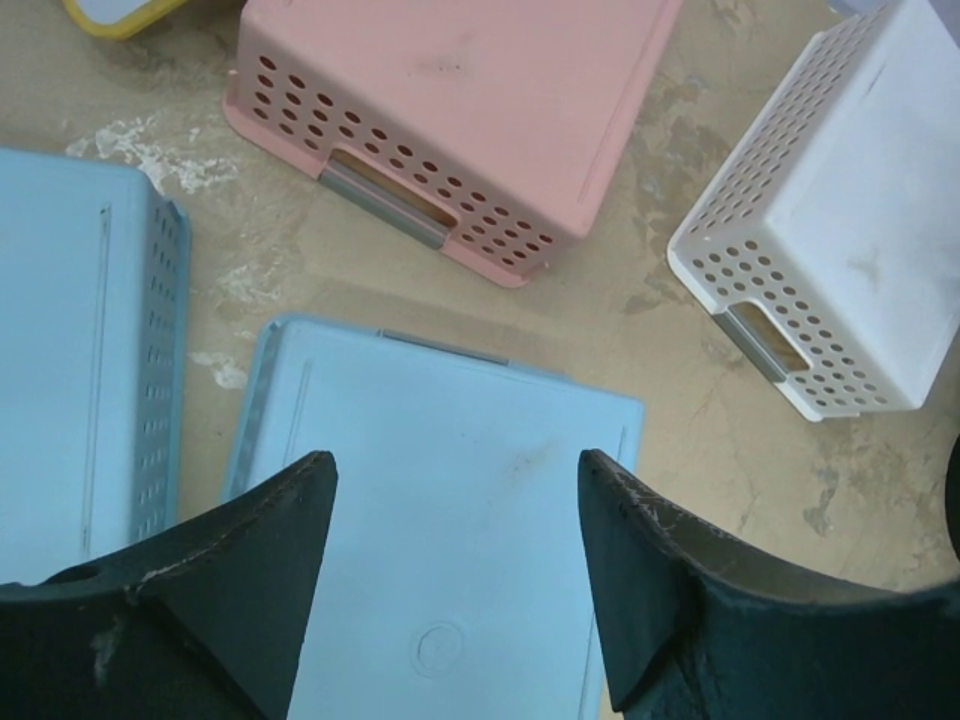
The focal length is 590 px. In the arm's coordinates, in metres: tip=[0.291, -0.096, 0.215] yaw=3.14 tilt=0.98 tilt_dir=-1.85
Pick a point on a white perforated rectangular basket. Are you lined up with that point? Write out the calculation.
White perforated rectangular basket: at (818, 246)
Going straight down, the gripper lands at: (363, 445)
Gap right in the picture ≈ 0.292 m
Gap up in the picture ≈ 0.124 m
Picture right, in the arm's axes = (cos(yaw), sin(yaw)) = (cos(3.14), sin(3.14)) = (-1.000, 0.002)
Picture up, in the arm's axes = (-sin(yaw), cos(yaw)) = (-0.002, -1.000)
Move = gap right × picture right + gap up × picture up = 0.292 × (-1.000, 0.002) + 0.124 × (-0.002, -1.000) = (-0.292, -0.123) m
Target = tip + move = (0.291, -0.096) + (-0.292, -0.123) = (-0.001, -0.219) m
Length of the move = √((-0.292)² + (-0.123)²) = 0.317 m
Lined up (within 0.02 m)? 0.317 ≥ 0.02, so no
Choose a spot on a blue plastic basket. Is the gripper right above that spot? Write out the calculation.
Blue plastic basket: at (95, 248)
Going straight down, the gripper lands at: (363, 445)
Gap right in the picture ≈ -0.105 m
Gap up in the picture ≈ 0.077 m
Picture right, in the arm's axes = (cos(yaw), sin(yaw)) = (cos(3.14), sin(3.14)) = (-1.000, 0.002)
Picture up, in the arm's axes = (-sin(yaw), cos(yaw)) = (-0.002, -1.000)
Move = gap right × picture right + gap up × picture up = -0.105 × (-1.000, 0.002) + 0.077 × (-0.002, -1.000) = (0.105, -0.077) m
Target = tip + move = (0.291, -0.096) + (0.105, -0.077) = (0.396, -0.173) m
Length of the move = √(0.105² + (-0.077)²) = 0.130 m
Lined up (within 0.02 m)? 0.130 ≥ 0.02, so no
